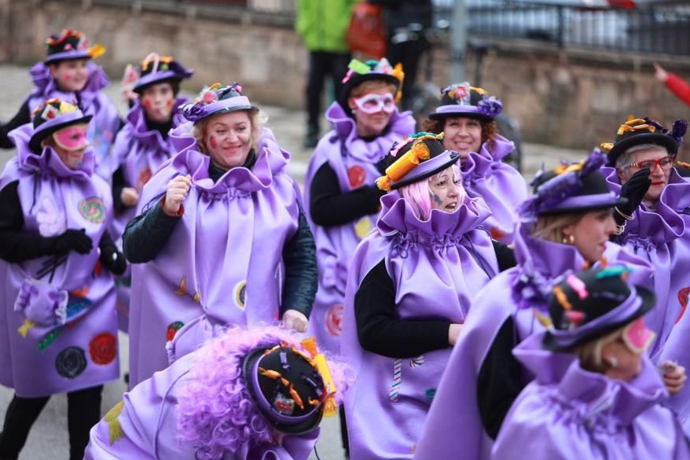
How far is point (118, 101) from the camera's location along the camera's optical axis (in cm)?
1736

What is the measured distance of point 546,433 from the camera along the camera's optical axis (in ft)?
11.2

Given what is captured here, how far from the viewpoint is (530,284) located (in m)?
3.75

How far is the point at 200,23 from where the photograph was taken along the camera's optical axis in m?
17.7

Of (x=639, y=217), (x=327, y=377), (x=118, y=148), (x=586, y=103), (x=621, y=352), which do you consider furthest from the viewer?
(x=586, y=103)

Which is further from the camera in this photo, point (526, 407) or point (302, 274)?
point (302, 274)

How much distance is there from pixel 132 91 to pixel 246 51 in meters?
9.18

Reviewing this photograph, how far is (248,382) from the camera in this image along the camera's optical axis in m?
3.90

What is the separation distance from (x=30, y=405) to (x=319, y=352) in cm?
244

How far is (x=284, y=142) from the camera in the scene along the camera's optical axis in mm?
14529

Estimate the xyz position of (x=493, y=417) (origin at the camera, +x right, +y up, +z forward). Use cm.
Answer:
(45, -57, 373)

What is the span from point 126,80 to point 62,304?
2.84 metres

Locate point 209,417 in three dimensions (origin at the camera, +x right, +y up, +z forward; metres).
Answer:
(-0.43, -0.60, 3.90)

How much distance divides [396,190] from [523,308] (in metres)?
1.22

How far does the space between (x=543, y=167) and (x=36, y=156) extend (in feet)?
9.48

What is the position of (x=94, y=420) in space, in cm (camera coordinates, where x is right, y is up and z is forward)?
(-124, -95, 607)

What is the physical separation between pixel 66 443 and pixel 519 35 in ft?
29.7

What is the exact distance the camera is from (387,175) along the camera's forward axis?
487 cm

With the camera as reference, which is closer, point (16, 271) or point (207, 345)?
point (207, 345)

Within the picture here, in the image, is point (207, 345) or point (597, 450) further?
point (207, 345)

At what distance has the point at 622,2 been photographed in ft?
45.3

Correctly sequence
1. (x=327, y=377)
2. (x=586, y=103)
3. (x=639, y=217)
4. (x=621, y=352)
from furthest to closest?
(x=586, y=103)
(x=639, y=217)
(x=327, y=377)
(x=621, y=352)

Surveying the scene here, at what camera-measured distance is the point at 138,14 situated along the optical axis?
18.4 meters
